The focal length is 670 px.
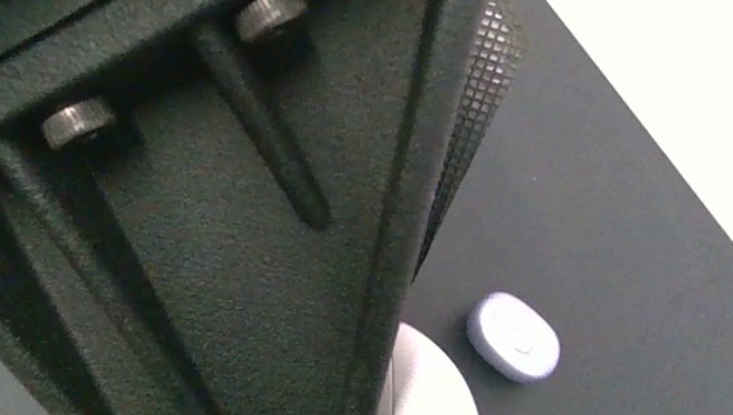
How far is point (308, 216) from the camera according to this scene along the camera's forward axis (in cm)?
6.3

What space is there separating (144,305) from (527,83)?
0.583 meters

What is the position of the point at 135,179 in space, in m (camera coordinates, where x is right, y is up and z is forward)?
(-0.022, 0.003, 0.063)

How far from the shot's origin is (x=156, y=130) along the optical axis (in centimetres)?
6.1

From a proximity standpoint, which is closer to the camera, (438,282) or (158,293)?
(158,293)

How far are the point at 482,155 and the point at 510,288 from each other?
0.114m

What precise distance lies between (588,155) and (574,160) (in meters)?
0.020

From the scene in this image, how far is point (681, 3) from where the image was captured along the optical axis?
2.076ft

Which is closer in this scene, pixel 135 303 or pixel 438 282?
pixel 135 303

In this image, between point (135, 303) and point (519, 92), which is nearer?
point (135, 303)

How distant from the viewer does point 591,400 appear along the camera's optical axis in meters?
0.455

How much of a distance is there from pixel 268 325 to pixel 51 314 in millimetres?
22

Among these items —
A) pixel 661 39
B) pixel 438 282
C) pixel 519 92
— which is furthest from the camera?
pixel 661 39

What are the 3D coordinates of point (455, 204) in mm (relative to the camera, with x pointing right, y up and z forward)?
(64, 2, 489)

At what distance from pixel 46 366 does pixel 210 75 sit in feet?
0.107

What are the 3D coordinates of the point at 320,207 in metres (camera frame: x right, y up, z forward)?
(-0.004, 0.000, 0.063)

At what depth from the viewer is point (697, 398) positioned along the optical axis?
0.502 meters

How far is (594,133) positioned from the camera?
2.030 feet

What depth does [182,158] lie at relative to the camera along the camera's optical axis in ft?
0.204

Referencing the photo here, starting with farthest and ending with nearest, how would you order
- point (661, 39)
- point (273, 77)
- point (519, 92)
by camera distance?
point (661, 39)
point (519, 92)
point (273, 77)

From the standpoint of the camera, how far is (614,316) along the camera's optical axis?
505 millimetres

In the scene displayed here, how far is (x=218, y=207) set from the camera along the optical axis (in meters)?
0.064
